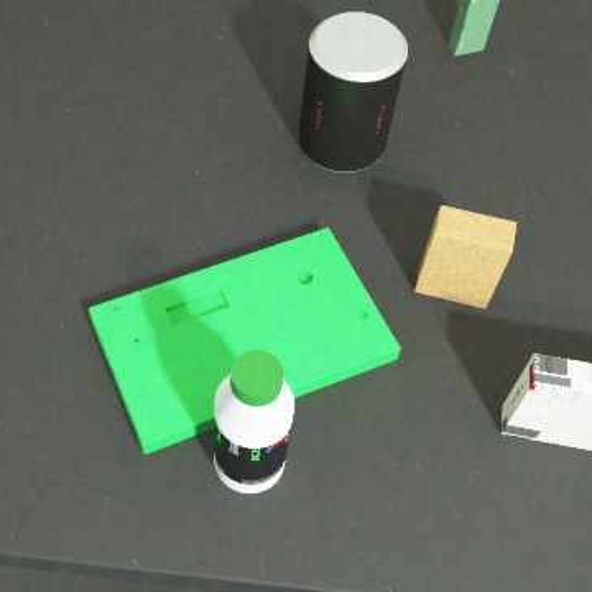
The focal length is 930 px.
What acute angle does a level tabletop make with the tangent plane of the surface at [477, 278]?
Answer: 90°
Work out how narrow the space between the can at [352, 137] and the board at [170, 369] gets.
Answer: 6.7 cm
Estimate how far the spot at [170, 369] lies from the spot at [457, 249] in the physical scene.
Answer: 21.8 cm
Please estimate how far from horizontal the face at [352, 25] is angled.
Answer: 0°
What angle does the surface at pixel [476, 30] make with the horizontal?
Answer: 90°
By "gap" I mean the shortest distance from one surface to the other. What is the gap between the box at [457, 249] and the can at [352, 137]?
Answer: 9.9 cm
